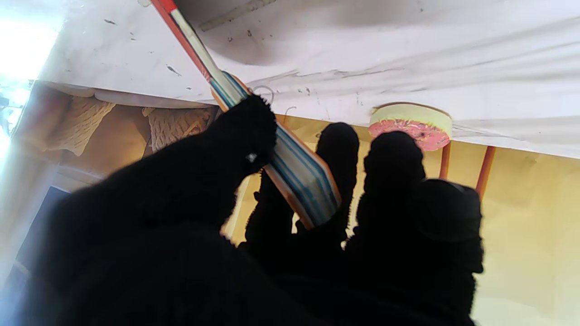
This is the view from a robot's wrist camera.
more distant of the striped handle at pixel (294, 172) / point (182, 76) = point (182, 76)
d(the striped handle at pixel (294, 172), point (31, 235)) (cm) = 91.6
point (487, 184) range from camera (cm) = 36.3
